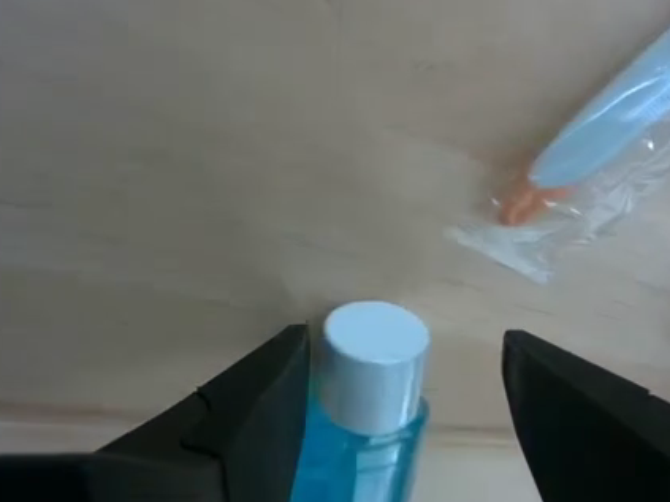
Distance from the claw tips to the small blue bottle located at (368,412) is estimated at 1.6 centimetres.
